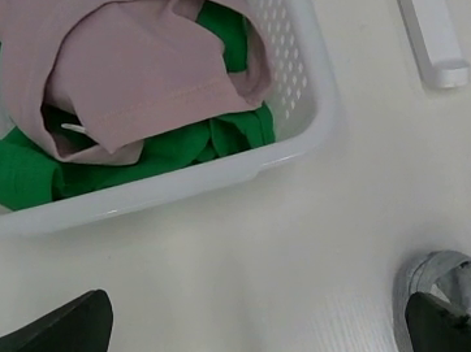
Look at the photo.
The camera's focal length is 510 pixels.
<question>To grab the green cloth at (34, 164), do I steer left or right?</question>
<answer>The answer is left.</answer>
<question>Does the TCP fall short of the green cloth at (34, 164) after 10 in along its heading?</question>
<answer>no</answer>
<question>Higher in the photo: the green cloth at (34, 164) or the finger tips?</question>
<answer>The green cloth at (34, 164) is higher in the photo.</answer>
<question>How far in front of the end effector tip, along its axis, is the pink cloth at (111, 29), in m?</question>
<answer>0.231 m or so.</answer>
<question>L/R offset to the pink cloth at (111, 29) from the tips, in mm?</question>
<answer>Looks like 102 mm left.</answer>
